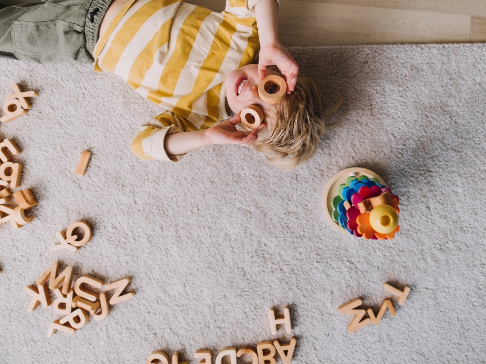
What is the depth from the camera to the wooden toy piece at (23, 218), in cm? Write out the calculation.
Edges: (15, 207), (30, 221)
Actual size across the view ≈ 5.5 cm
Size in pixels = sqrt((30 - 15)^2 + (221 - 207)^2) = 21 px
Focal length ≈ 340 px
Distance = focal length * actual size / size in pixels = 340 * 5.5 / 21 = 89.0 cm
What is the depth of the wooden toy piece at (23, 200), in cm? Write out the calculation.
Edges: (20, 189), (29, 207)
Actual size across the view ≈ 5.3 cm
Size in pixels = sqrt((29 - 20)^2 + (207 - 189)^2) = 20 px
Distance = focal length * actual size / size in pixels = 340 * 5.3 / 20 = 90.1 cm
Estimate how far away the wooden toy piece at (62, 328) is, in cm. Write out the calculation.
Edges: (46, 334), (75, 329)
Actual size across the view ≈ 7.5 cm
Size in pixels = sqrt((75 - 46)^2 + (334 - 329)^2) = 29 px
Distance = focal length * actual size / size in pixels = 340 * 7.5 / 29 = 87.9 cm
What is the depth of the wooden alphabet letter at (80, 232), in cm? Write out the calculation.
Edges: (65, 234), (92, 234)
Actual size across the view ≈ 7.0 cm
Size in pixels = 92 - 65 = 27 px
Distance = focal length * actual size / size in pixels = 340 * 7.0 / 27 = 88.1 cm
